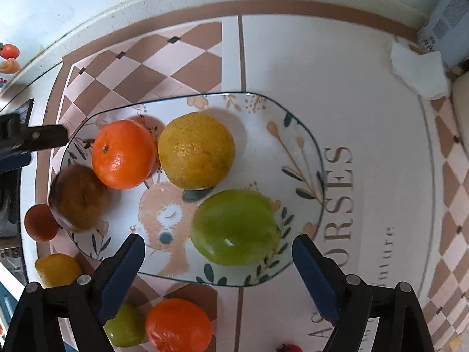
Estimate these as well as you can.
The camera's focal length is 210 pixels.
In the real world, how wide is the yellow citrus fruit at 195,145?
0.05 m
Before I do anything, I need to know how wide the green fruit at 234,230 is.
0.06 m
